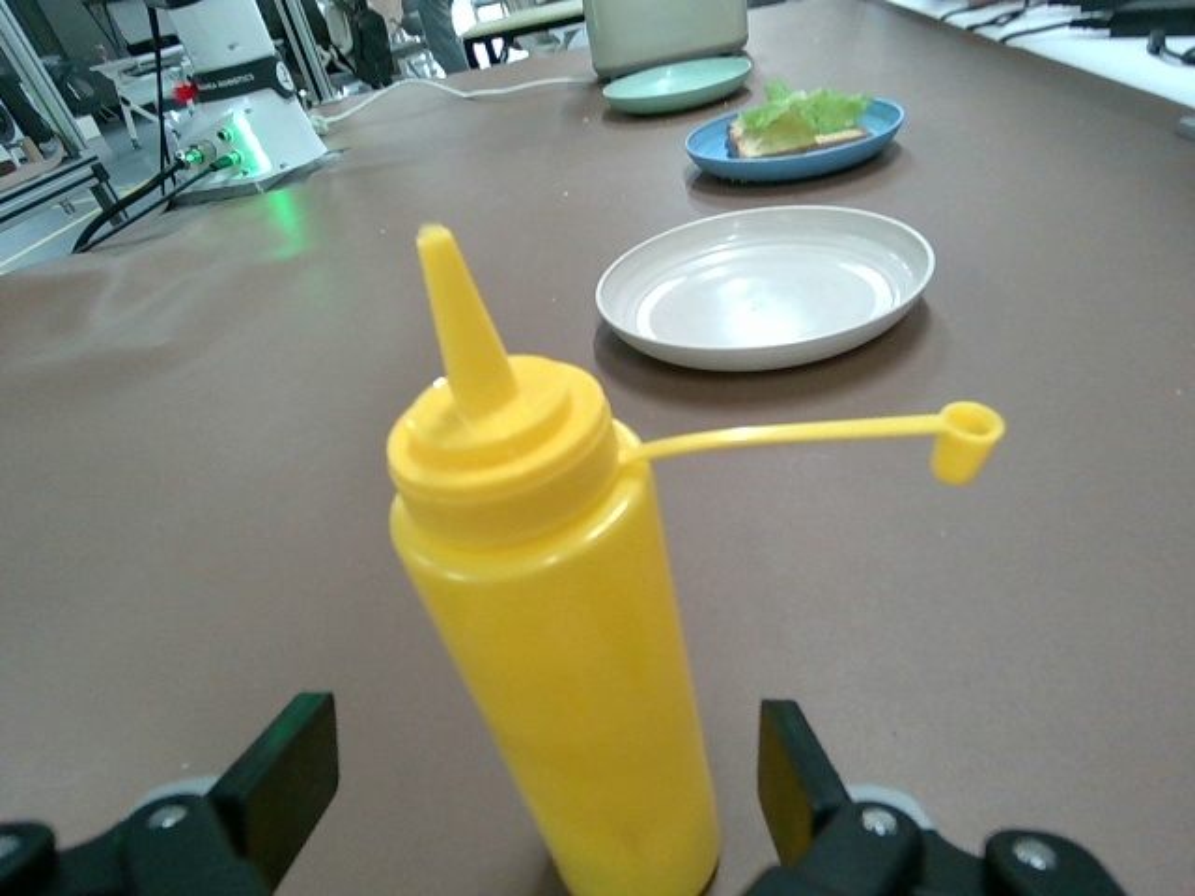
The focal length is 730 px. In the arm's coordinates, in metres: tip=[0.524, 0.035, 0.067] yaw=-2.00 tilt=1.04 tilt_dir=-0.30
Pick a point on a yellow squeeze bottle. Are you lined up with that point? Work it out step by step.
Yellow squeeze bottle: pixel (525, 518)
Where the gripper would land if lowered straight down: (554, 714)
Offset right in the picture: about 0.015 m (measured parallel to the ground, though from here the point appears left of the landing spot)
Offset up in the picture: about -0.012 m (measured parallel to the ground, though from here the point appears above the landing spot)
Picture right, in the arm's axes = (cos(yaw), sin(yaw)) = (cos(-2.00), sin(-2.00)) = (-0.416, -0.909)
Picture up, in the arm's axes = (-sin(yaw), cos(yaw)) = (0.909, -0.416)
Move = offset right * picture right + offset up * picture up = 0.015 * (-0.416, -0.909) + (-0.012) * (0.909, -0.416) = (-0.017, -0.009) m
Target = tip + move = (0.524, 0.035) + (-0.017, -0.009) = (0.507, 0.026) m
Length of the move = sqrt((-0.017)^2 + (-0.009)^2) = 0.019 m
Lined up (within 0.02 m)? 0.019 < 0.02, so yes
